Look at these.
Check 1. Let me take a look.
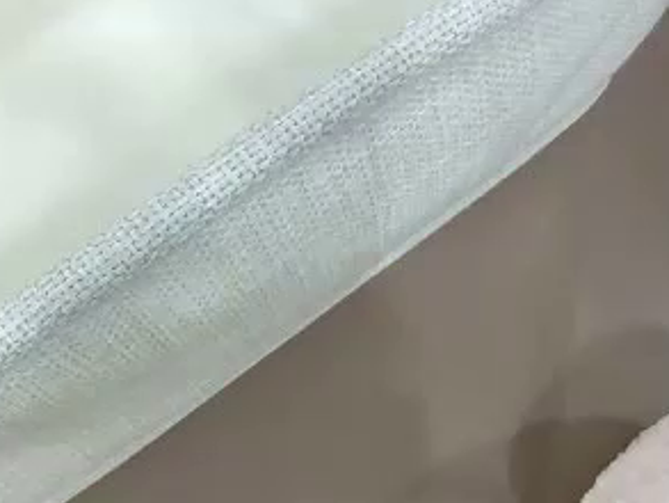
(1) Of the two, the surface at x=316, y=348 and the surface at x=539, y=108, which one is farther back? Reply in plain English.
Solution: That would be the surface at x=316, y=348.
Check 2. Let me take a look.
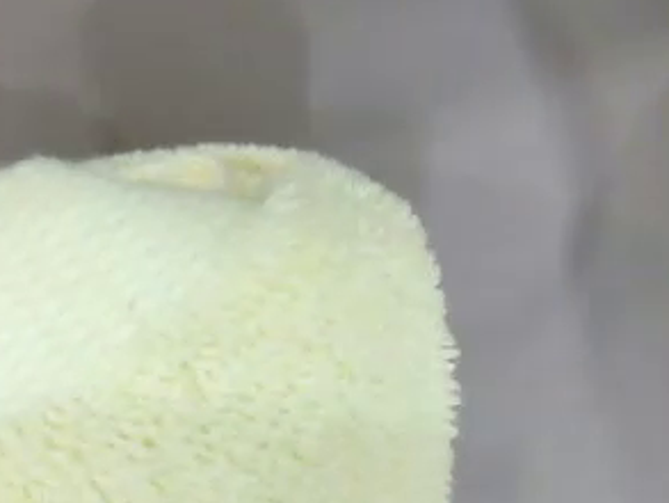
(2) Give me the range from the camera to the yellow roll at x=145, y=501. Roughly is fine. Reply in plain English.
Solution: Roughly 9 cm.
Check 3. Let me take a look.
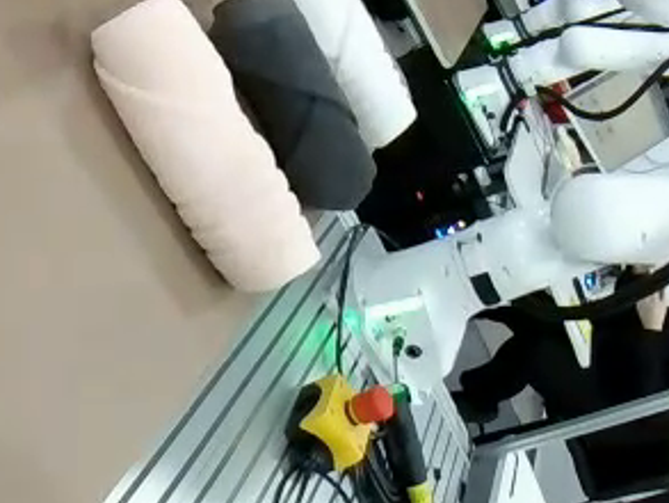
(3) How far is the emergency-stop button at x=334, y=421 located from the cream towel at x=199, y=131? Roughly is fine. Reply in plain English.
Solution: Roughly 42 cm in a straight line.
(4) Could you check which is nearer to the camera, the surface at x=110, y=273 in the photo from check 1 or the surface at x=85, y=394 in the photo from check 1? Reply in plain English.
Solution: The surface at x=110, y=273 in the photo from check 1, it seems.
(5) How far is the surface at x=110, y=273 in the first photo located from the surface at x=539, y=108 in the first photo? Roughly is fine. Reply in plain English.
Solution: 11 cm or so.
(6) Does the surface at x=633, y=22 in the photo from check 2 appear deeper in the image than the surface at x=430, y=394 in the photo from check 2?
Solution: Yes
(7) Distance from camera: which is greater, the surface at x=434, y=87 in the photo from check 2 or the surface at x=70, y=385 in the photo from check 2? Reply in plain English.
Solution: Looks like the surface at x=434, y=87 in the photo from check 2.
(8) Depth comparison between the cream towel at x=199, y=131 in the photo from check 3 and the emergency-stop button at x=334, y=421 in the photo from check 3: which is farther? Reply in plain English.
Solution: I'd go with the emergency-stop button.
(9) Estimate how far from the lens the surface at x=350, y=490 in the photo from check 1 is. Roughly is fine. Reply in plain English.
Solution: Estimated at 23 cm.
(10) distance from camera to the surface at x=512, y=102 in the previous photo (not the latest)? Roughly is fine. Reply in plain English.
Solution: I'd estimate 17 cm.
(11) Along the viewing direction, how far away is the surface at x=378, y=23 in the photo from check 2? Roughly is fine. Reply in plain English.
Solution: 15 cm, roughly.
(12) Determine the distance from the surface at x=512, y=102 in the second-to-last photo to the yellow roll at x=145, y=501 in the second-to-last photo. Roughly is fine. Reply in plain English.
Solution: Roughly 11 cm.
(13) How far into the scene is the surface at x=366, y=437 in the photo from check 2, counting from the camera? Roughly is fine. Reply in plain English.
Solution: 10 cm from the camera.
